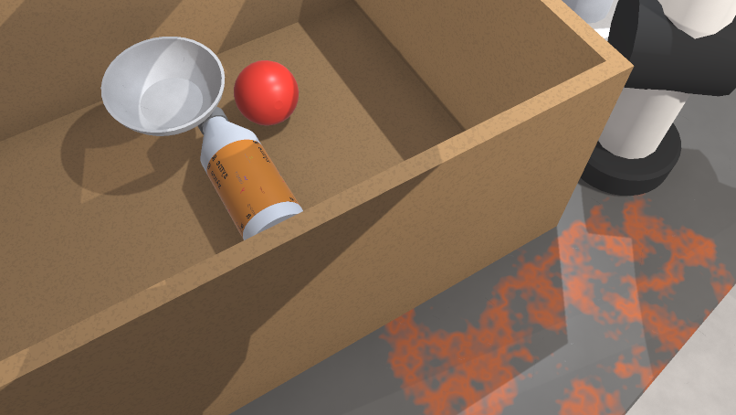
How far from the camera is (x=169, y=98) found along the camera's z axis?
0.64 m

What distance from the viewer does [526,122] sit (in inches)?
15.90

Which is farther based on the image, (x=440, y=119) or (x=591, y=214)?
(x=440, y=119)

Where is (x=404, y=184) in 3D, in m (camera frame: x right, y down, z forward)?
(0.023, -0.014, 0.380)

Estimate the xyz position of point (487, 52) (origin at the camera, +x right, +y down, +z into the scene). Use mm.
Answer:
(107, -139, 558)

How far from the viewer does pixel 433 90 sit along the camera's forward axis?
2.269 ft

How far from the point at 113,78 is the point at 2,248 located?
0.20 m

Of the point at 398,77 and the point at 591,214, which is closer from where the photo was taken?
the point at 591,214

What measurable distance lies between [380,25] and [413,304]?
13.89 inches

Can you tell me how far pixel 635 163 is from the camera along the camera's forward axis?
607 millimetres

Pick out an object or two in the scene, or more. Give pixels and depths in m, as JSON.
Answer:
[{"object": "bottle", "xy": [245, 176], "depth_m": 0.572}, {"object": "bowl", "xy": [163, 86], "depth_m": 0.647}]

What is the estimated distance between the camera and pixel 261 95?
628mm

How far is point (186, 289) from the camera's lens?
34.3 cm

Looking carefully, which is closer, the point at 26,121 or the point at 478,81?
the point at 478,81

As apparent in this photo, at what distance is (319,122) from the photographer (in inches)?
26.85

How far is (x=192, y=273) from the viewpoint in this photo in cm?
34.8

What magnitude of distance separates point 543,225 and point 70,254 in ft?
1.48

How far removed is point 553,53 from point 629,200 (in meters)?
0.22
